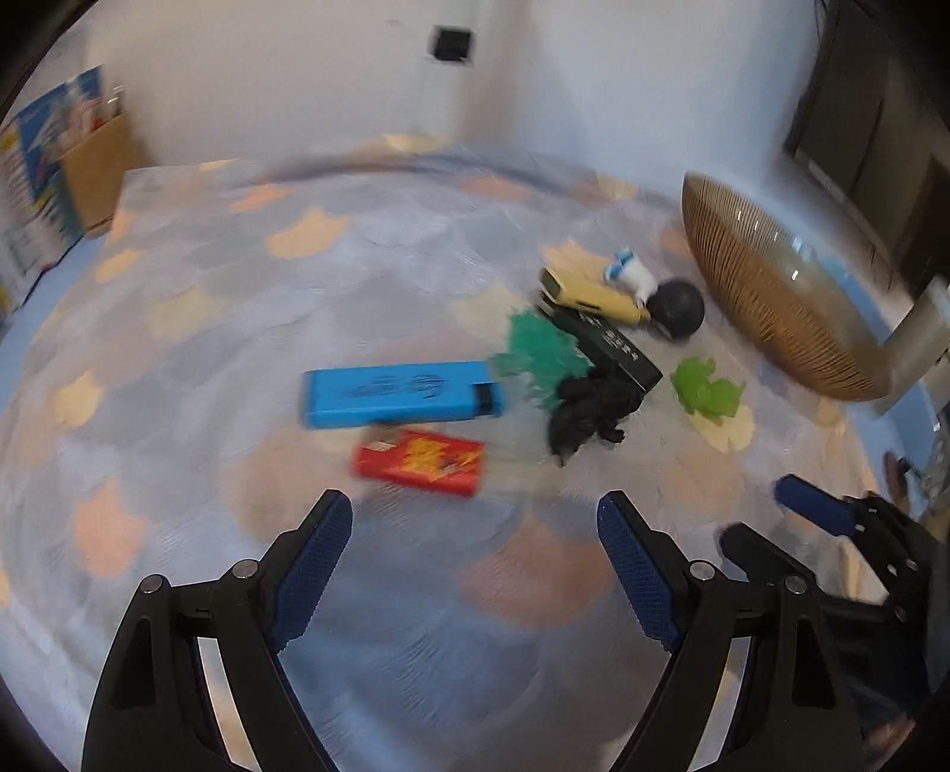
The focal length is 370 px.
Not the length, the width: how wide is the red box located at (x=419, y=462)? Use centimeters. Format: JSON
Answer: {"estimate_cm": 2}
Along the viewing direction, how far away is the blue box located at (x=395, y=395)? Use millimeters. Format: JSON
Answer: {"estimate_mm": 141}
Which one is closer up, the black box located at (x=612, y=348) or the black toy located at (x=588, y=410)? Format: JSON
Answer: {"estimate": "black toy"}
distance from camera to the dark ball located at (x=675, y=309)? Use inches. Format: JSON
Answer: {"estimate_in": 7}
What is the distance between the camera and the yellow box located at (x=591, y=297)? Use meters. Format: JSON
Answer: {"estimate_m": 0.18}
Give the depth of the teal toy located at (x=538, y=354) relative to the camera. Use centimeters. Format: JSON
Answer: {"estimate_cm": 16}
